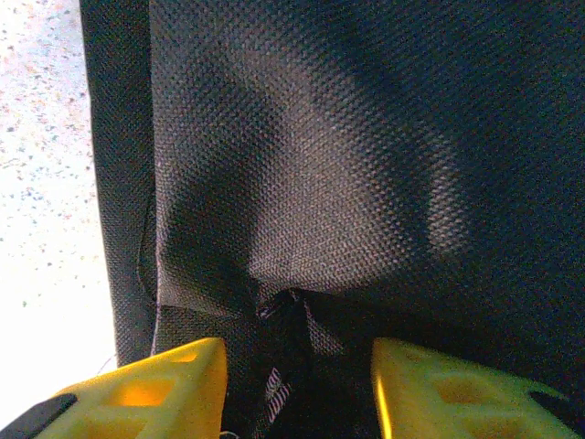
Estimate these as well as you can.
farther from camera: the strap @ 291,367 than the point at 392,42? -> Yes.
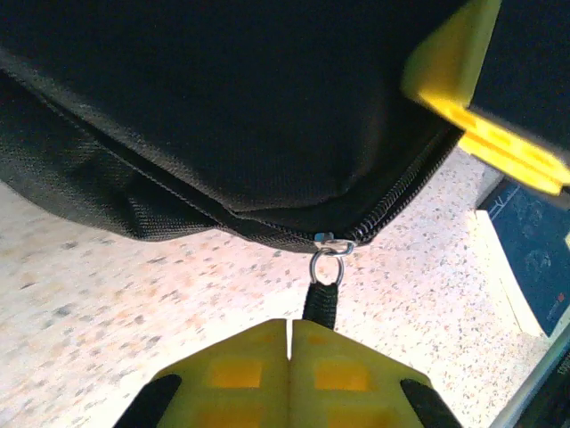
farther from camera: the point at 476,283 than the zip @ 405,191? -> Yes.
